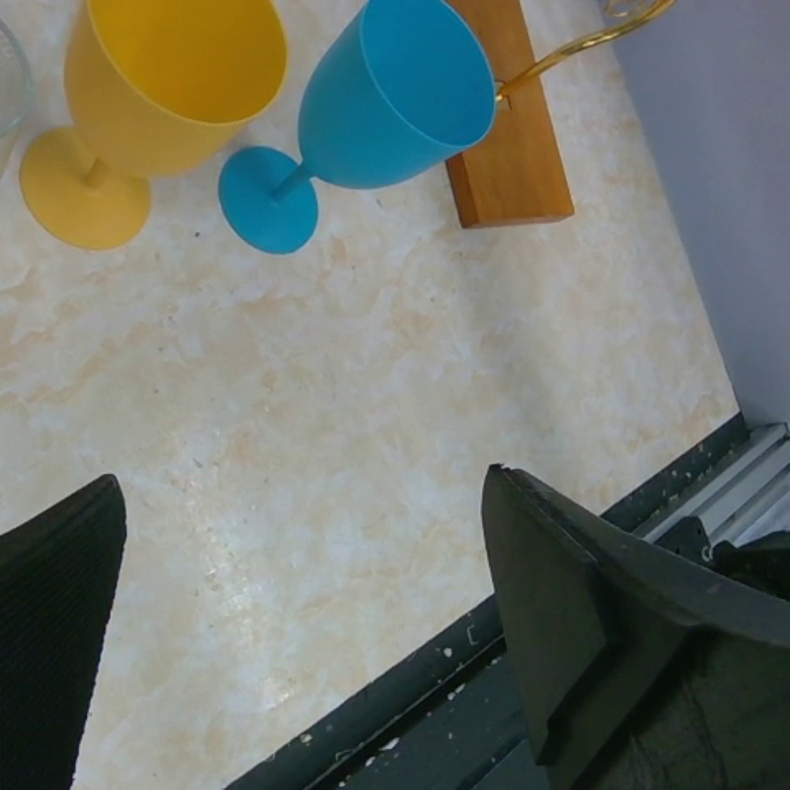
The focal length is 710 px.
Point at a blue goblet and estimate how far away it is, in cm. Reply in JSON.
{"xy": [425, 99], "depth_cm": 38.3}
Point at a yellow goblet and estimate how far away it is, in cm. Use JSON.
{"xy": [176, 61], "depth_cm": 32.7}
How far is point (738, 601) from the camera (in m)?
0.080
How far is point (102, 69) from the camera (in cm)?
26.1
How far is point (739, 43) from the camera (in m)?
0.688
